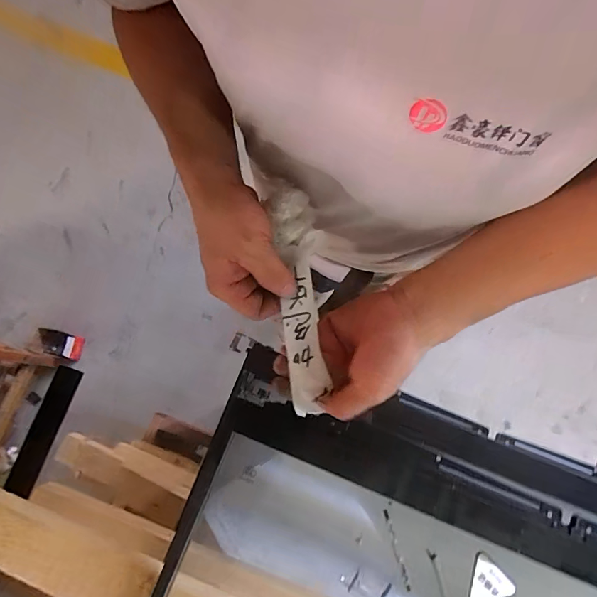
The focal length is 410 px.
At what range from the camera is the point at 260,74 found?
28.1cm

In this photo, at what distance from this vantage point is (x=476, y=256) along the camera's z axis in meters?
0.350

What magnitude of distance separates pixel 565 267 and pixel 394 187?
0.502ft

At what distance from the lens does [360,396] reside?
347 millimetres

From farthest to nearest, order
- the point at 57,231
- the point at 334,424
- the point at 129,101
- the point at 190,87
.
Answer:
the point at 129,101, the point at 57,231, the point at 334,424, the point at 190,87

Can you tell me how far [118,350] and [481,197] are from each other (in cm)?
142.3

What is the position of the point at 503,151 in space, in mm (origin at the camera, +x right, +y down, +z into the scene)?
(129, -93, 260)

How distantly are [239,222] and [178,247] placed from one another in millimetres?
1308

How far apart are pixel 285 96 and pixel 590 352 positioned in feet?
5.458

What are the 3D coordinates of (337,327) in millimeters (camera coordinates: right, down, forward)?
(37, 28, 392)

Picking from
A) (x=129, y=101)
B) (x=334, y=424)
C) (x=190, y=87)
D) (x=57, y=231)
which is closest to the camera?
(x=190, y=87)

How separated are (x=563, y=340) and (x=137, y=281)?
1603 mm

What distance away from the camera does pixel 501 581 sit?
0.417 meters

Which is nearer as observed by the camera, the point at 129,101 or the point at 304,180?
the point at 304,180

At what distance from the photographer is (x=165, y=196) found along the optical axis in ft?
5.300

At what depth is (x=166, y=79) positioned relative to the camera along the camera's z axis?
38.1 centimetres

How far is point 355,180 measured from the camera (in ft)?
1.108

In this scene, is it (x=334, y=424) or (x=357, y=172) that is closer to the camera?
(x=357, y=172)

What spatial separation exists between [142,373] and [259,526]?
98.3cm

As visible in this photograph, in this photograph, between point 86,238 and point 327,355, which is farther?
point 86,238

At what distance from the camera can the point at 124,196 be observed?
1653 millimetres

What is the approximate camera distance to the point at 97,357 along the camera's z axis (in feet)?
4.800

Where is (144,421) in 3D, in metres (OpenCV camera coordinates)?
(-0.537, 0.428, 1.443)
